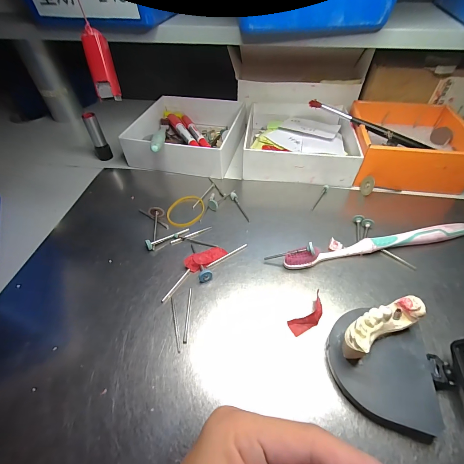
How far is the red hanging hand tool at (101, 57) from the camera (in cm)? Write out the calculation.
Edge pixels: (87, 22), (109, 98)
Real span parallel to the image plane: about 6.2 cm
Span in pixels = sqrt((109 - 87)^2 + (98 - 22)^2) = 79 px
Focal length: about 260 px
Depth = focal length * real span / span in pixels = 260 * 6.2 / 79 = 20.4 cm
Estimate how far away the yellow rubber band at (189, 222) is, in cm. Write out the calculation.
Edge pixels: (166, 211), (205, 211)
Real span parallel to the image plane: about 4.2 cm
Span in pixels = 205 - 166 = 39 px
Depth = focal length * real span / span in pixels = 260 * 4.2 / 39 = 28.0 cm
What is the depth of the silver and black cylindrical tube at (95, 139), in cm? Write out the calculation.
Edge pixels: (86, 112), (107, 160)
Real span parallel to the image plane: about 6.9 cm
Span in pixels = sqrt((107 - 86)^2 + (160 - 112)^2) = 52 px
Depth = focal length * real span / span in pixels = 260 * 6.9 / 52 = 34.5 cm
